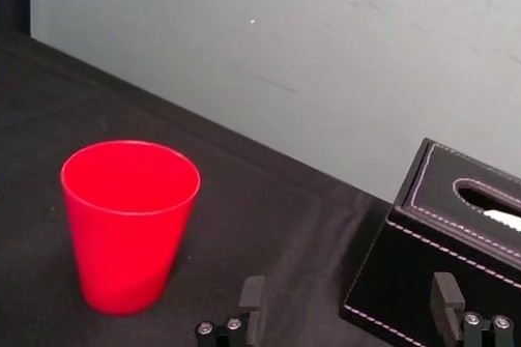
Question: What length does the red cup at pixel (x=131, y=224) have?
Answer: close to 0.094m

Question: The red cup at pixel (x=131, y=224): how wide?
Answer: Probably around 0.056m.

